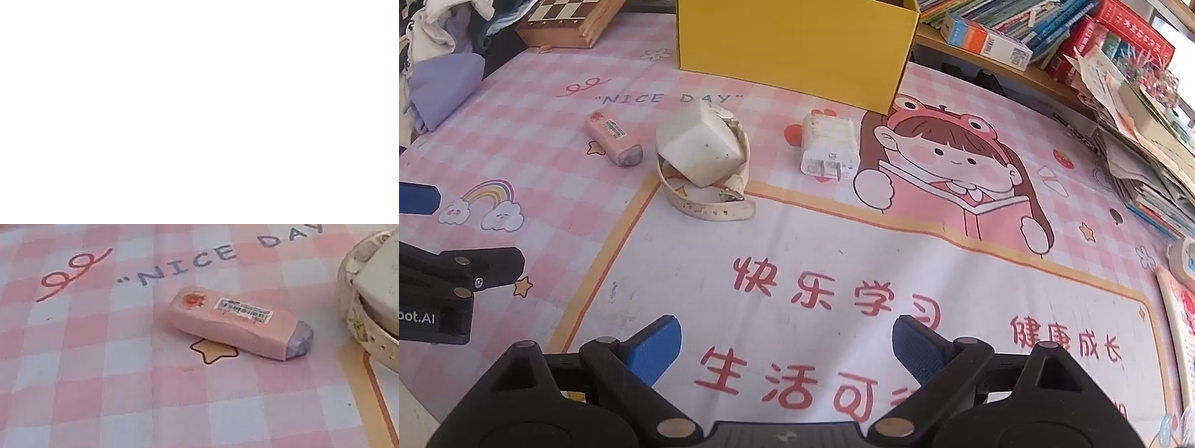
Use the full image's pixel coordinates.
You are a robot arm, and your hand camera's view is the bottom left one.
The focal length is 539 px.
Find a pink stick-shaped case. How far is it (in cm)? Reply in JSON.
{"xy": [240, 332], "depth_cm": 26.9}
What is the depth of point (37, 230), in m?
0.383
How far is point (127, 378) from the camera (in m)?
0.272
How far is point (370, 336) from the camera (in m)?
0.258
